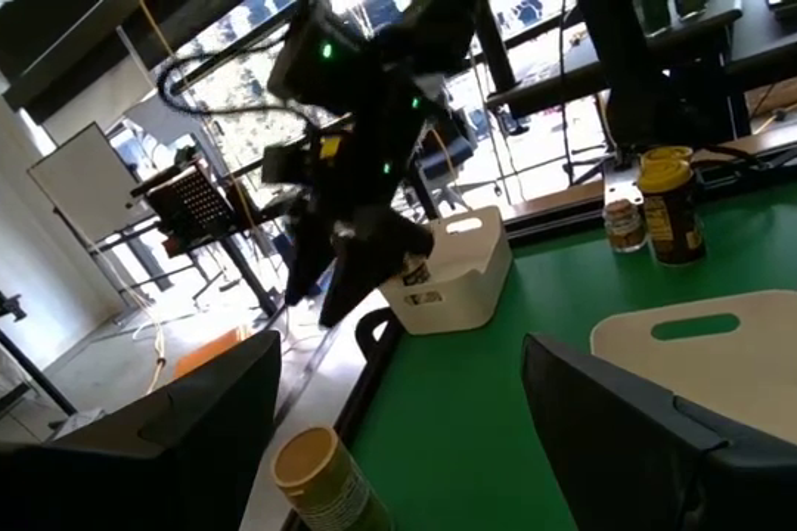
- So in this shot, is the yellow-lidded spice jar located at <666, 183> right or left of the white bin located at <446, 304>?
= right
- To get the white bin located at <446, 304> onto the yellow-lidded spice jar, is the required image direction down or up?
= up
